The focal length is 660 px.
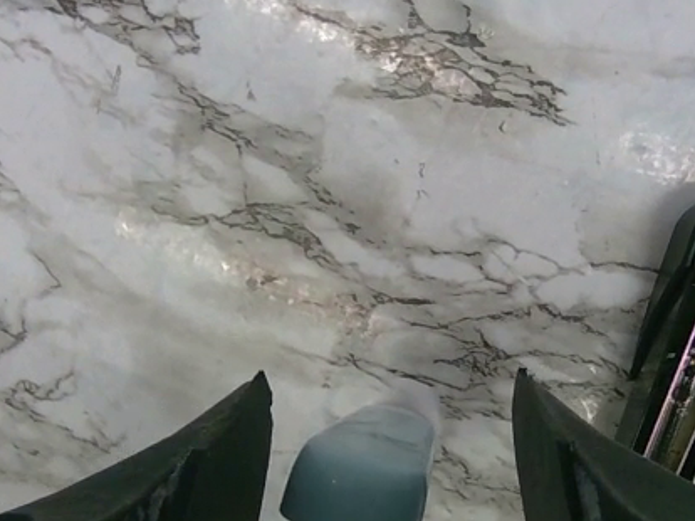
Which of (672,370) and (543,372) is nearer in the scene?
(672,370)

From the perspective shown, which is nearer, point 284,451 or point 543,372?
point 543,372

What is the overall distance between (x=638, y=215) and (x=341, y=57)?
10.8 centimetres

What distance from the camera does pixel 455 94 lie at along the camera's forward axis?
0.692ft

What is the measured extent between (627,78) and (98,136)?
17.9 centimetres

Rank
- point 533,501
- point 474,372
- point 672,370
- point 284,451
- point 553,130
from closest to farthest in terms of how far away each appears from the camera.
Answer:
point 533,501 < point 672,370 < point 553,130 < point 474,372 < point 284,451

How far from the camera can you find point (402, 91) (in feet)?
0.704

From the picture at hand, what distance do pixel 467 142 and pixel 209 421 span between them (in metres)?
0.133

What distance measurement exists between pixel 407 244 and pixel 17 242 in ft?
0.485

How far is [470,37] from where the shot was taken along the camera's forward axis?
20.6cm

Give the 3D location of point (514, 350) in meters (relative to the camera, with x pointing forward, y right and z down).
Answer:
(0.222, 0.058, 0.031)

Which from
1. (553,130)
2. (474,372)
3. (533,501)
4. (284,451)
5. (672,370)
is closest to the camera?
(533,501)

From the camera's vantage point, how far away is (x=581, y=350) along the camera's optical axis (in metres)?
0.217

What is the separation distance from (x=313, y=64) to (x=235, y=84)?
0.027 metres

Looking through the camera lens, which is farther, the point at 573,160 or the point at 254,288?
the point at 254,288

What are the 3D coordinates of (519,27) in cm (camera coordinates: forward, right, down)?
(20.2, 5.3, -7.1)

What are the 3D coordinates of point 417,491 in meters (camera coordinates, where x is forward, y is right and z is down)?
(0.127, 0.014, 0.046)

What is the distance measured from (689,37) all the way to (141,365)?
0.220 meters

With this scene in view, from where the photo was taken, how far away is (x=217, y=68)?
228 mm

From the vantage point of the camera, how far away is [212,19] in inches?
8.87

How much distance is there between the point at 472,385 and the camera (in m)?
0.229

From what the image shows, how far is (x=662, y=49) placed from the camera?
19.3 centimetres

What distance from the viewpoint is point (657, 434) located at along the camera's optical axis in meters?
0.189
